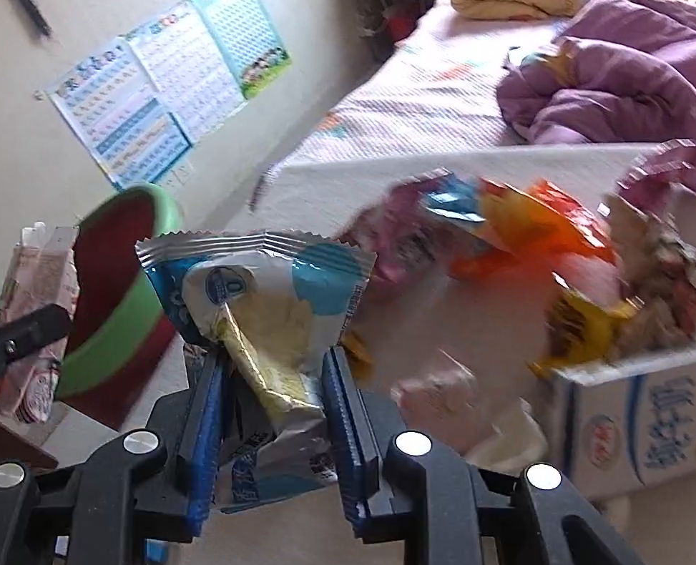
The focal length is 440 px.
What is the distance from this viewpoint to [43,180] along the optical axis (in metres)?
1.225

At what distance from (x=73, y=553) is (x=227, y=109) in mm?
2028

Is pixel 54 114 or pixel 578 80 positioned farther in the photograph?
pixel 54 114

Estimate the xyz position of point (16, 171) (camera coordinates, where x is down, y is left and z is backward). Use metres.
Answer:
(-0.365, 1.098, -1.129)

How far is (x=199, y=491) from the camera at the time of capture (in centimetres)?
7.1

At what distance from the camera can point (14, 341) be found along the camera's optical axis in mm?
156

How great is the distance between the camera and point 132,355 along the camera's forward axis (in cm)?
30.4

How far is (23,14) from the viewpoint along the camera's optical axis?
0.980 metres

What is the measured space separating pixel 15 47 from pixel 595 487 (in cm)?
170.4

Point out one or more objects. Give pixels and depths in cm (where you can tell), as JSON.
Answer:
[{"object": "milk carton", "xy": [657, 415]}, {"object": "blue snack wrapper", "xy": [264, 300], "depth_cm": 11.9}]

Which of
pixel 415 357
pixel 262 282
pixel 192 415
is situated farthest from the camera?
pixel 415 357

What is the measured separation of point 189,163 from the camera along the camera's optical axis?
1731 millimetres

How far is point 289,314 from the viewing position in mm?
120

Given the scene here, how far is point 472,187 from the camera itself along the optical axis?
0.262 metres

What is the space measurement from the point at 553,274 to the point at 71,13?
1.692m

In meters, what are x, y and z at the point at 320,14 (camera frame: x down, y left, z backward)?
(-1.537, 0.108, -2.203)

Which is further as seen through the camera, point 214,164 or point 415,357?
point 214,164

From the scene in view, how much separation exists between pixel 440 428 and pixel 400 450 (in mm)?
147
